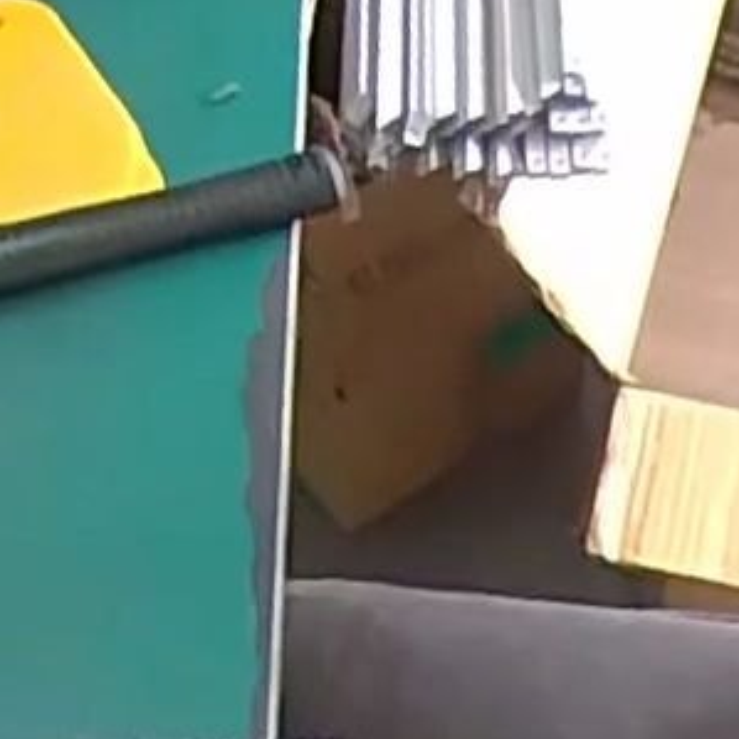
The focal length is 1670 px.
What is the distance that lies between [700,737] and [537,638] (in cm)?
7.2

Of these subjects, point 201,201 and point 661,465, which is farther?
point 661,465

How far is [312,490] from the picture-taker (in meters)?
1.25

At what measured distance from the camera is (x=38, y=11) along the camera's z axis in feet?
1.88

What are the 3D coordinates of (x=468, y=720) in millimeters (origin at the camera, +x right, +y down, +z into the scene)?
(35, 123, 578)

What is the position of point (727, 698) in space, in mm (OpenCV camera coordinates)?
(125, 114, 574)

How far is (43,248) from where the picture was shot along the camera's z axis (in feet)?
1.64

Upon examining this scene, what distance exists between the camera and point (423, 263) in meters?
1.21

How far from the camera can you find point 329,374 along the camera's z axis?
3.947 ft

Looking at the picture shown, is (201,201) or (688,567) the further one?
(688,567)

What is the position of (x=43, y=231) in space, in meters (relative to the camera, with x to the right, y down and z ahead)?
(-0.097, -0.041, 0.502)

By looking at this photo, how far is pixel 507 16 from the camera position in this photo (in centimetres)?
141.9

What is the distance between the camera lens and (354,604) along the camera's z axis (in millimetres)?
631

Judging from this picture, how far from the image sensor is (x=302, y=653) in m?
0.59

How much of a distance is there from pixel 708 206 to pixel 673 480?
423 mm

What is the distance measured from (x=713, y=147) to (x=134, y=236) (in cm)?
86.2

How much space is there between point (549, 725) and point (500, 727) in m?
0.02

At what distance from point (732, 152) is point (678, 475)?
0.48 meters

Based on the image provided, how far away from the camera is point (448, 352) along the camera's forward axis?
4.074ft

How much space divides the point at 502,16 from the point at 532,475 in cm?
39.7
